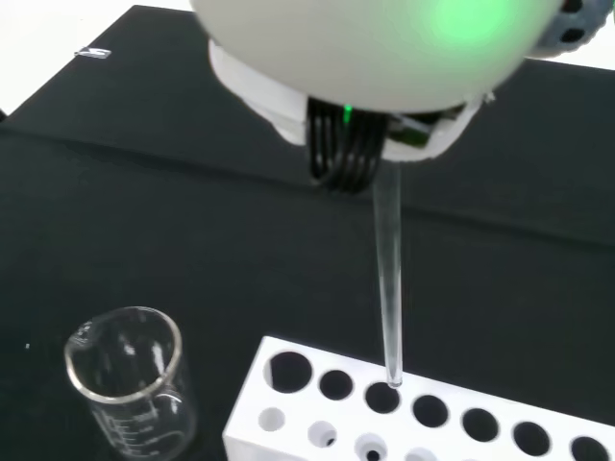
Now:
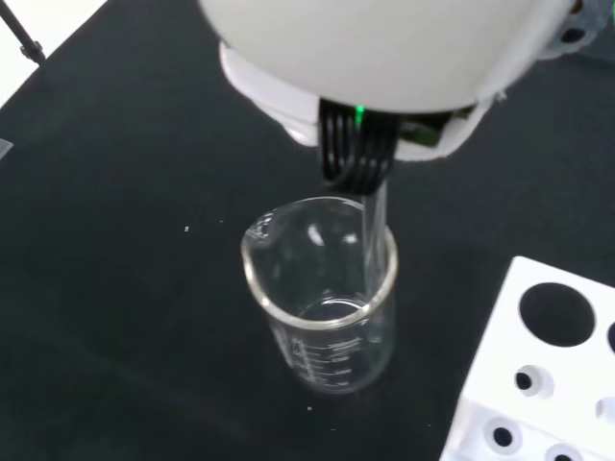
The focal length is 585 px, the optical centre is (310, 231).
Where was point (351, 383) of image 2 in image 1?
[162, 453]
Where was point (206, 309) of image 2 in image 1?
[43, 412]
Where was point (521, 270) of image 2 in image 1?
[267, 345]
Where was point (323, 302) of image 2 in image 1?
hidden
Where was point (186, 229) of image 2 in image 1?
[27, 346]
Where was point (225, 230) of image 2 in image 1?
[61, 344]
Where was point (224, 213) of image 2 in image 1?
[60, 331]
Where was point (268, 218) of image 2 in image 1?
[87, 326]
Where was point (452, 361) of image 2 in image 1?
hidden
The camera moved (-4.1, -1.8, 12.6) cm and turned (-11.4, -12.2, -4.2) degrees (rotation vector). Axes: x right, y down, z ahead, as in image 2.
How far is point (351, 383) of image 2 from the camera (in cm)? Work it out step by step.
Same point in image 1: (162, 453)
Lens distortion: small
Without the rotation = (162, 453) rotated by (11.4, 12.2, 4.2) degrees = (284, 317)
Shift in x = 284 − 351 = -67 px
Pixels from centre = 284 − 310 = -26 px
Depth = (focal length × move right − pixels from centre × move ahead) / shift = (585 × (-4.1) − (-26) × 12.6) / (-67) = (-2398.5 − (-327.6)) / (-67) = -2070.9 / (-67) = 30.9 cm
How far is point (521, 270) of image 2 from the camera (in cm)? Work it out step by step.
Same point in image 1: (267, 345)
Lens distortion: small
Without the rotation = (267, 345) rotated by (11.4, 12.2, 4.2) degrees = (388, 228)
Shift in x = 388 − 521 = -133 px
Pixels from centre = 388 − 310 = 78 px
Depth = (focal length × move right − pixels from centre × move ahead) / shift = (585 × (-4.1) − 78 × 12.6) / (-133) = (-2398.5 − 982.8) / (-133) = -3381.3 / (-133) = 25.4 cm
